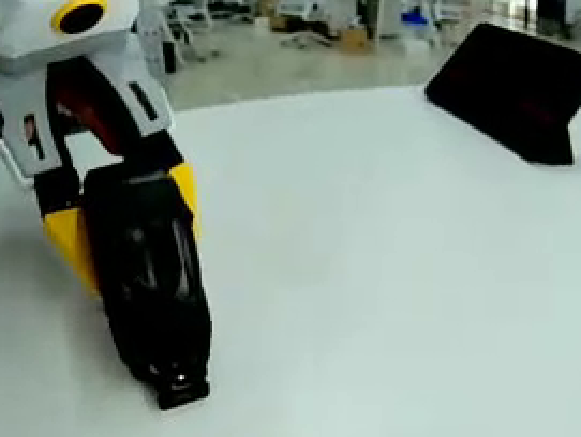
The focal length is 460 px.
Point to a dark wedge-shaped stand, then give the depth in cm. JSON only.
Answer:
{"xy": [519, 95], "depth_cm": 45.5}

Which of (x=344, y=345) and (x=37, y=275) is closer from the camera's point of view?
(x=344, y=345)

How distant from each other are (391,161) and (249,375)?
0.838 ft

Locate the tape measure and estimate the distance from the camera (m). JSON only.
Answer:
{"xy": [151, 266], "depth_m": 0.179}

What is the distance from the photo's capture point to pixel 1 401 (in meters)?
0.17

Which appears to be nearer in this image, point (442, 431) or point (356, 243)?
point (442, 431)

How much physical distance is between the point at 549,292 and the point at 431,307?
0.09 metres

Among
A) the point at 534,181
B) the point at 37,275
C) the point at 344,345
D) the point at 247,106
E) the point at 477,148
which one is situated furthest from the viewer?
the point at 247,106

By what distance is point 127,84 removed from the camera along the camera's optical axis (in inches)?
9.27

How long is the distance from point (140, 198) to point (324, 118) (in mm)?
325

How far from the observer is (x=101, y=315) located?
22.4 centimetres

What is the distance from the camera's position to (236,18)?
453.0cm

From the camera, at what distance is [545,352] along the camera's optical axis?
0.707 ft

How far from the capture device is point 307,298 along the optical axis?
0.802ft

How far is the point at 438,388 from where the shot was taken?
7.70 inches

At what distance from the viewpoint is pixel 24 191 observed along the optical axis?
357 mm

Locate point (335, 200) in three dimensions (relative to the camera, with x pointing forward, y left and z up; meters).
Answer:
(0.334, -0.033, 0.013)

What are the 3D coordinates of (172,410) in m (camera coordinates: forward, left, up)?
(0.178, 0.048, -0.083)

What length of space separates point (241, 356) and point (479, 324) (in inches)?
5.19
